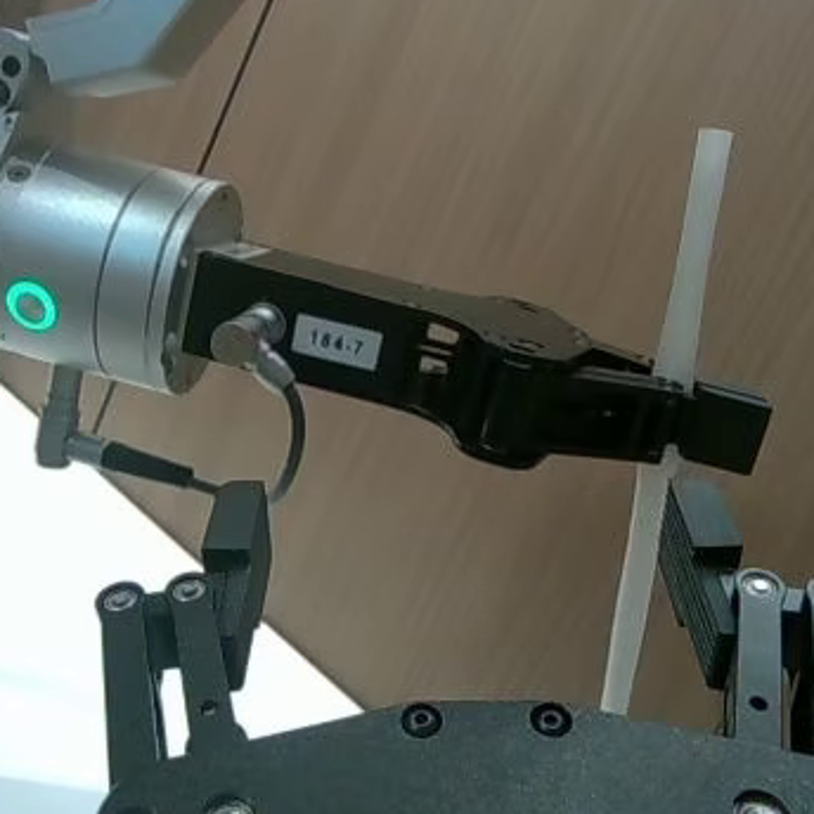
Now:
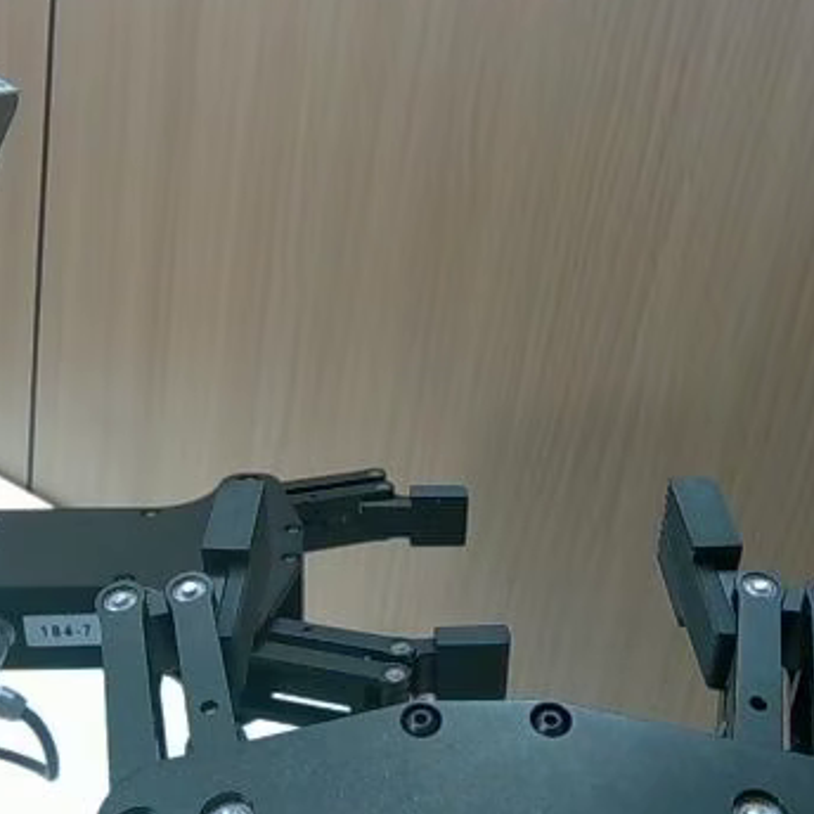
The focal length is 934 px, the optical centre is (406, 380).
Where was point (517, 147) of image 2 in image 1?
[665, 244]
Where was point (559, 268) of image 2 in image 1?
hidden
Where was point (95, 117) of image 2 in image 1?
[272, 137]
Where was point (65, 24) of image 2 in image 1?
[269, 54]
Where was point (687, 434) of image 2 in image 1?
[765, 536]
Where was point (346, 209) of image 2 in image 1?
[487, 265]
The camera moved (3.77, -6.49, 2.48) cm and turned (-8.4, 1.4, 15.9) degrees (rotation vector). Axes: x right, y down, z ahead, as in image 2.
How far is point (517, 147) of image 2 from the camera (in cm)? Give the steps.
In image 1: (665, 244)
Lens distortion: small
Corrected for the turn = (665, 244) rotated by (8.4, -1.4, -15.9) degrees = (582, 37)
Disparity in y = 37 - 147 = -110 px
Pixels from centre = 37 - 380 = -343 px
Depth = (focal length * move down - pixels from centre * move ahead) / disparity = (934 * (-6.49) - (-343) * 2.48) / (-110) = (-6061.66 - (-850.64)) / (-110) = -5211.02 / (-110) = 47.4 cm
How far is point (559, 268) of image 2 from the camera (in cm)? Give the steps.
In image 1: hidden, so can't triangulate
Depth: about 46.2 cm
